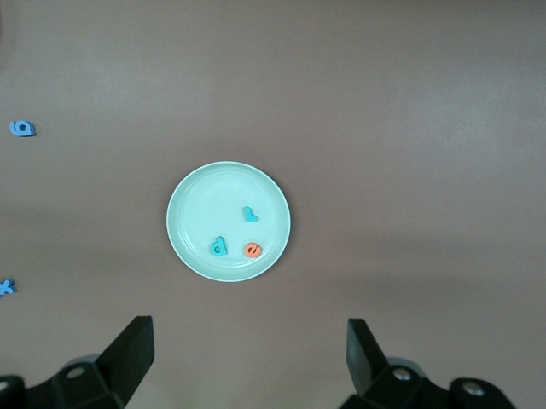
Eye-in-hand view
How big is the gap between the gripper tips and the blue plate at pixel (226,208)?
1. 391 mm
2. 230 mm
1.
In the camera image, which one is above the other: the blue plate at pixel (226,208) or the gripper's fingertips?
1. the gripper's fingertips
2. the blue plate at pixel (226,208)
2.
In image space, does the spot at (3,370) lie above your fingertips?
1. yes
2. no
2.
